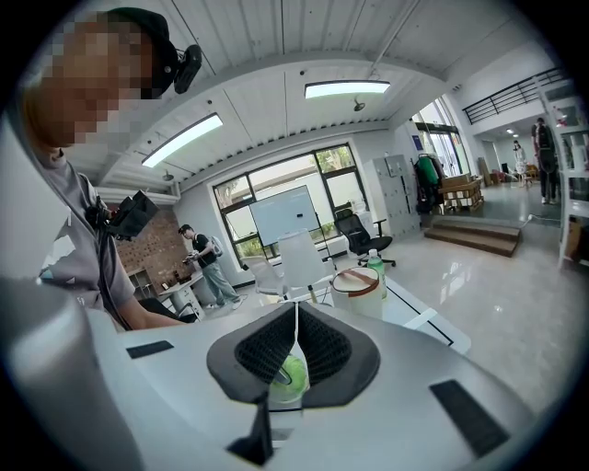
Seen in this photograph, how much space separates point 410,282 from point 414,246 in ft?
3.687

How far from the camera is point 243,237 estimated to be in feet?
10.957

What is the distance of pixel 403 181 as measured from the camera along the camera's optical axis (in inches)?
96.06

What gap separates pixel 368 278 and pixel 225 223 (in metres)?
3.466

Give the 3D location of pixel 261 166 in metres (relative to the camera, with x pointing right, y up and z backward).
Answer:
(-0.783, 1.620, -3.083)

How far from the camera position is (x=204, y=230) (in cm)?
299.0

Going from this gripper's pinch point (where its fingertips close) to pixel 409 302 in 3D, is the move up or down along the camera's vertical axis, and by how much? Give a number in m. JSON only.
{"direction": "down", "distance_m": 0.205}

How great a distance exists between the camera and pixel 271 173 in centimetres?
311.5

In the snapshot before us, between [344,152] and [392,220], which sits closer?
[392,220]

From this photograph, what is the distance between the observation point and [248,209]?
10.656 ft

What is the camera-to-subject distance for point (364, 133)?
108.32 inches

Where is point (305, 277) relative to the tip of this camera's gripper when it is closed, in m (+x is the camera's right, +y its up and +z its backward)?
(0.041, -0.088, -0.342)

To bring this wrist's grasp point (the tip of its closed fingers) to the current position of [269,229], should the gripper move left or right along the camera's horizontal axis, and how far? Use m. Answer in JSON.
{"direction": "left", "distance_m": 0.493}

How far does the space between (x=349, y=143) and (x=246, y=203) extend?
9.621ft

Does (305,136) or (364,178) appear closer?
(305,136)

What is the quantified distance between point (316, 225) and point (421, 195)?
2.563 meters

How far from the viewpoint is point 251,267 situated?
1639 millimetres

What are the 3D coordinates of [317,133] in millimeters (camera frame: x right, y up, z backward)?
(488, 2210, -2638)

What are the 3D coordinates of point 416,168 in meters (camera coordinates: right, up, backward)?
(2.761, 1.501, -2.387)

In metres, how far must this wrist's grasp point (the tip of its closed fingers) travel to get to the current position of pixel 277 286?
1.526

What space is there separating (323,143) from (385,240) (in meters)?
2.475

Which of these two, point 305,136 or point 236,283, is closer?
point 305,136

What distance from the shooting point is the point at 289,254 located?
455 mm

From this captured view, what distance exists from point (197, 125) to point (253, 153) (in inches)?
66.98

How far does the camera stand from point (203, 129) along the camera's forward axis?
118.0 centimetres
